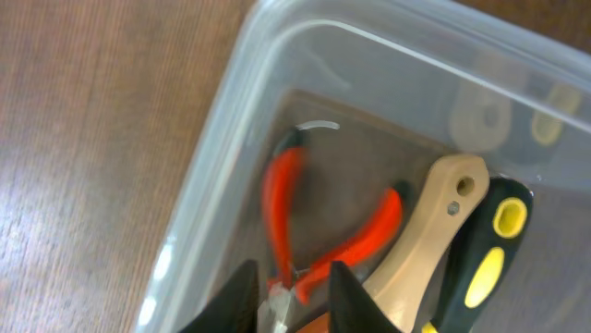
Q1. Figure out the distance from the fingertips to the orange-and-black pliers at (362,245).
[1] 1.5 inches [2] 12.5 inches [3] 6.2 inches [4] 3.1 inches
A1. [4]

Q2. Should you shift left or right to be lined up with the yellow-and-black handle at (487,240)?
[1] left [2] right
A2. [2]

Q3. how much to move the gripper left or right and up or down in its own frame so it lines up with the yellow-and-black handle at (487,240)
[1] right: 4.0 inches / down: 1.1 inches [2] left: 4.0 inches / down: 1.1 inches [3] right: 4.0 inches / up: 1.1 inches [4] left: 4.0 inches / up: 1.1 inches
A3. [1]

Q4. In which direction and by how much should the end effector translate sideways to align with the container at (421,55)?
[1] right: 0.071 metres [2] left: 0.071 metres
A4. [1]

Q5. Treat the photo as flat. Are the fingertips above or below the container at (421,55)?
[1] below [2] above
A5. [1]

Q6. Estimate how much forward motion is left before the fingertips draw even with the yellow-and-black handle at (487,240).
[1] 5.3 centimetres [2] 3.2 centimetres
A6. [1]

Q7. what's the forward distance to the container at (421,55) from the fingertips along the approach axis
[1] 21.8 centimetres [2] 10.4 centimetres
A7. [2]

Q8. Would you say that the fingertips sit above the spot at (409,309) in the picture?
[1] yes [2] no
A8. [1]

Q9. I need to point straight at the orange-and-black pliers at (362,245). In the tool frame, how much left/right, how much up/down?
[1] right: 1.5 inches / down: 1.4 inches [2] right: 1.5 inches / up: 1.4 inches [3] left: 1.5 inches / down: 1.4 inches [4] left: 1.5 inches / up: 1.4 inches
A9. [1]

